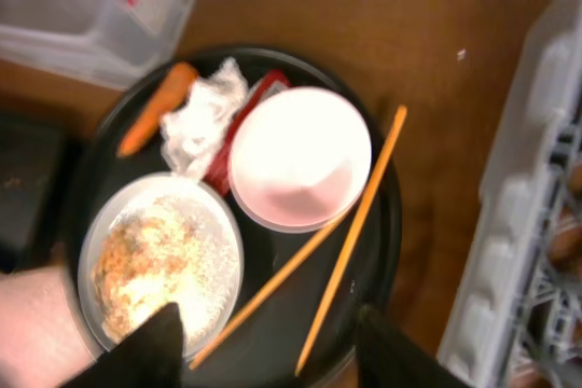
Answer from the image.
1. Give me the width of the bowl at (301, 152), please.
4.7 inches
2. What depth does the camera see the bowl at (301, 152) at?
13.5 inches
